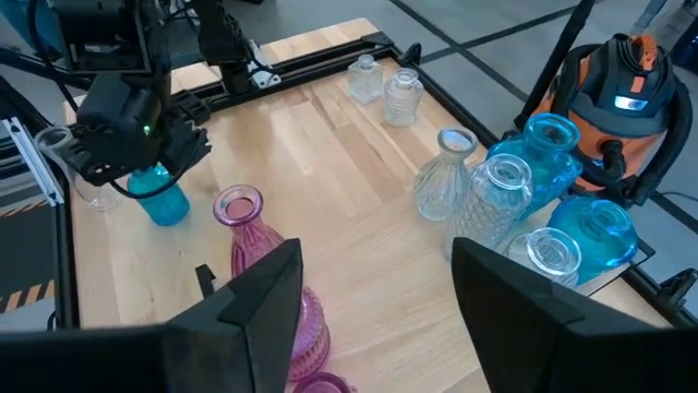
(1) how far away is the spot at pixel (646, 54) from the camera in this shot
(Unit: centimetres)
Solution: 130.5 centimetres
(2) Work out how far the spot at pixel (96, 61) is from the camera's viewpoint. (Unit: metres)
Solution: 0.314 metres
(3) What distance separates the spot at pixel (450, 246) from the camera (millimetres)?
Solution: 371 millimetres
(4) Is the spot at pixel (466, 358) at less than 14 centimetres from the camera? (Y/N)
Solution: N
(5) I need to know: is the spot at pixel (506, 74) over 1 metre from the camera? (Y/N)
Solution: Y
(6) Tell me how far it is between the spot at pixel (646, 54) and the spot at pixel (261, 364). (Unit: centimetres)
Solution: 175.9 centimetres
